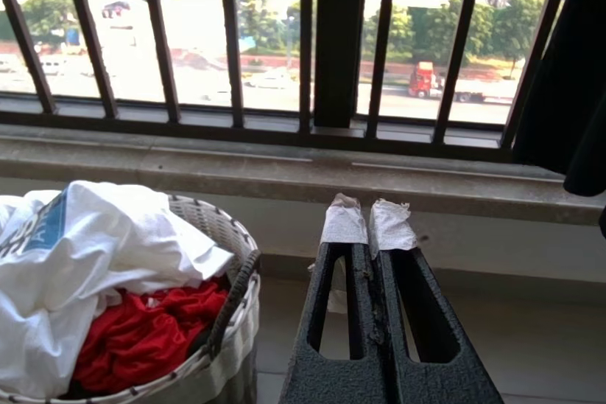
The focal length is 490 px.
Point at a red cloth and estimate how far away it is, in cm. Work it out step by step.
Position in the image: (141, 336)
Edges: (116, 305), (181, 363)
Span in pixels = sqrt((181 - 116)**2 + (363 - 305)**2) = 87 px
Physical span ~ 10.1 cm
Distance from the camera = focal length * physical span / span in pixels = 490 * 10.1 / 87 = 56.9 cm
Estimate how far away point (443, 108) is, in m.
0.861
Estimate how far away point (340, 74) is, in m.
0.876
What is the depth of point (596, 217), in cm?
87.5
